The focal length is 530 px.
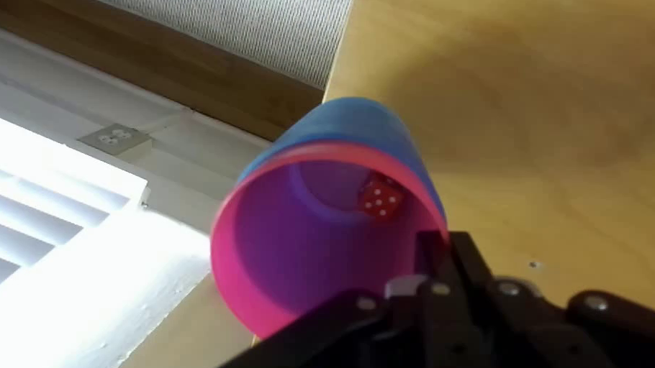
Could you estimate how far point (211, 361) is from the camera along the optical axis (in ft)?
1.749

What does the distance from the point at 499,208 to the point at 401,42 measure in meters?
0.100

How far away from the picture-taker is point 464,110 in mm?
264

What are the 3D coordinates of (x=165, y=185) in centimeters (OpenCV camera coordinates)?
(-23.1, 0.3, 76.3)

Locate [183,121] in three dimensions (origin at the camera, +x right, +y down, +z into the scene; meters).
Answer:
(-0.317, -0.137, 1.191)

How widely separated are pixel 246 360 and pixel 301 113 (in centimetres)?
114.5

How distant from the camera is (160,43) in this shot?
1258 mm

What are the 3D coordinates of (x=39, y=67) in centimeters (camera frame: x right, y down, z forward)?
(-63.6, -25.6, 120.6)

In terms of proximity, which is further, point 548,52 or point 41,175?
point 41,175

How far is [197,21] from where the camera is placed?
48.06 inches

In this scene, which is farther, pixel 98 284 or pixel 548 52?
pixel 98 284

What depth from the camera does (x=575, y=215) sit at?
268 mm

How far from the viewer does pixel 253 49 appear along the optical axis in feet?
3.977

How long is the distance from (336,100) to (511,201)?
0.357ft

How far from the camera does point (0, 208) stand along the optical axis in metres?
0.571

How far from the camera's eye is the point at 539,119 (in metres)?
0.257

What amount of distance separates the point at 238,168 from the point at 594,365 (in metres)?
1.005

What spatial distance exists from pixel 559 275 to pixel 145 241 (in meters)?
0.508

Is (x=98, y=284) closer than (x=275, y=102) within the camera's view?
Yes

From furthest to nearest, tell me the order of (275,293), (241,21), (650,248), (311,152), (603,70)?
1. (241,21)
2. (650,248)
3. (603,70)
4. (275,293)
5. (311,152)

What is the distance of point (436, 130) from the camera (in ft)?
0.888

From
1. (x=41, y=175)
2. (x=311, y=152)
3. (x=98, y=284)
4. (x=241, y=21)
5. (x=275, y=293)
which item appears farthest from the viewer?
(x=241, y=21)

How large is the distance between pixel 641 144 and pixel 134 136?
38.14 inches
